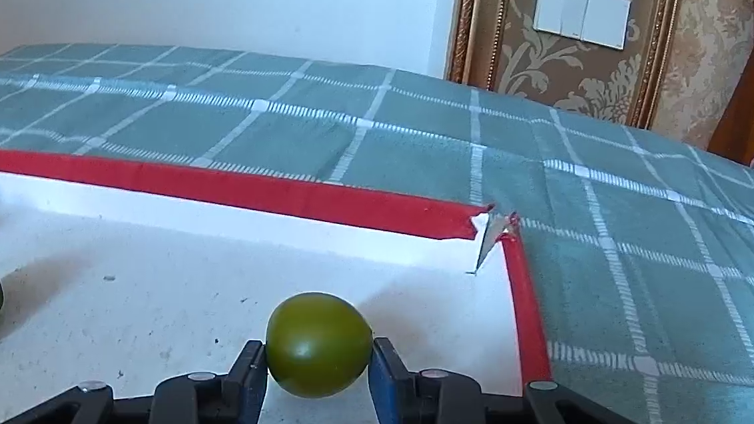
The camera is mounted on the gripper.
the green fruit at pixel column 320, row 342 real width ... 0.030 metres
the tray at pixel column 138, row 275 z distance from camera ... 0.219 metres
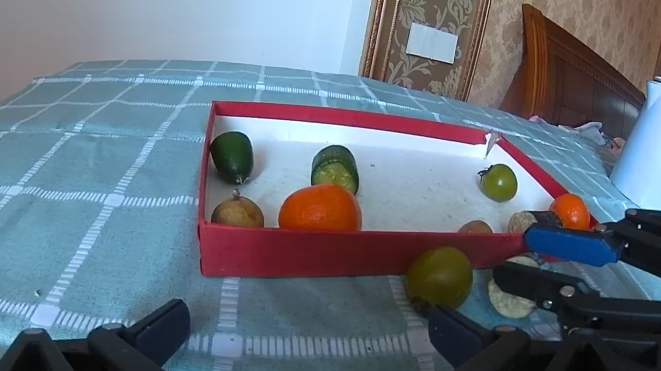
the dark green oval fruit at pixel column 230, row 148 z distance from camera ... 0.246 metres
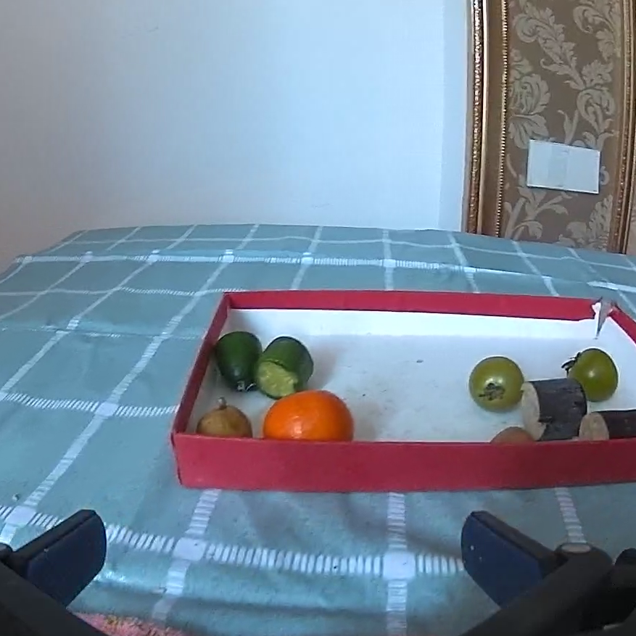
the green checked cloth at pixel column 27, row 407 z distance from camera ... 0.332 metres
